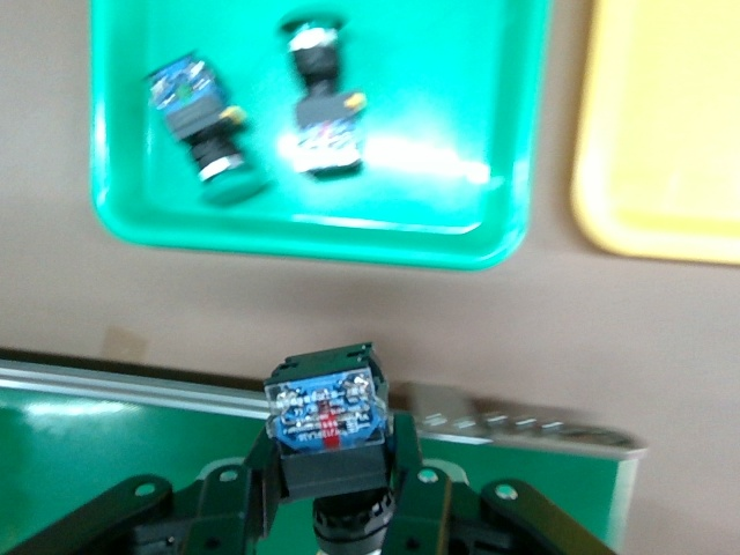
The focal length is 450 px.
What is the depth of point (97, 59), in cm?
25.1
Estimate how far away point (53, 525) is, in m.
0.10
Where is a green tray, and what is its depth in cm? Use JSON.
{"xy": [448, 72], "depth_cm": 26.5}
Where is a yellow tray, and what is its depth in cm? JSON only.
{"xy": [656, 182], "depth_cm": 26.8}
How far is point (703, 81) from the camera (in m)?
0.26
